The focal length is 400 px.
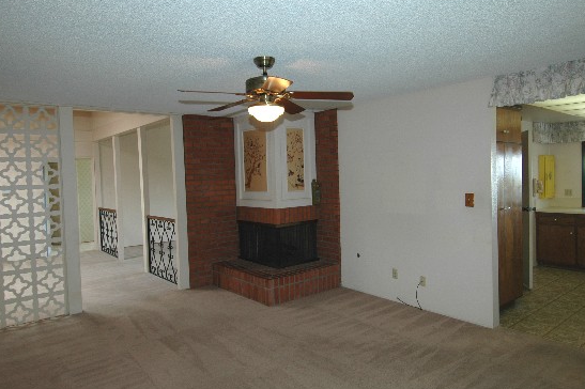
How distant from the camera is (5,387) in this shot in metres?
3.05

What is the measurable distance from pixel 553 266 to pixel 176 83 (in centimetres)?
601

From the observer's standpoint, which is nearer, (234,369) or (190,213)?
(234,369)

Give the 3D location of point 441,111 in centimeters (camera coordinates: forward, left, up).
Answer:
(411, -154, 86)

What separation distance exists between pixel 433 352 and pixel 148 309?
3.19m

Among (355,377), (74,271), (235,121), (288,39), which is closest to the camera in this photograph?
(288,39)

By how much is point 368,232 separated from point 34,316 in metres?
3.95

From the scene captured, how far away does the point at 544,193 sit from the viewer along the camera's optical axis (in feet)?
21.4

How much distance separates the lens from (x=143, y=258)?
6947 millimetres

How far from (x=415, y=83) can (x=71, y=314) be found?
15.0 feet

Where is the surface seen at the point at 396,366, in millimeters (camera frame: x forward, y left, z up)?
(3175, -825, -1362)

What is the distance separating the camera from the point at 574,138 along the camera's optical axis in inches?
242

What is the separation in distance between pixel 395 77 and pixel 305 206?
2286 mm

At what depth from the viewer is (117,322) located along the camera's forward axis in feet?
14.3

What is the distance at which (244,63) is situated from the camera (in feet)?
9.96

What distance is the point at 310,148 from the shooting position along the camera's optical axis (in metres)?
5.53

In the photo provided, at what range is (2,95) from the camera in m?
4.03

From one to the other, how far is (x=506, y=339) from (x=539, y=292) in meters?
1.78

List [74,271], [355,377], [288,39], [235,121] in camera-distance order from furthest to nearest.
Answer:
1. [235,121]
2. [74,271]
3. [355,377]
4. [288,39]

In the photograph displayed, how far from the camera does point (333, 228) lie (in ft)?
17.9

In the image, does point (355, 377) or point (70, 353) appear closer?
point (355, 377)

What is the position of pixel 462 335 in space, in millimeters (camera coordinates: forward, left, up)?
(3716, -1586, -1310)

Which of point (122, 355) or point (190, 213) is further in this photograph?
point (190, 213)
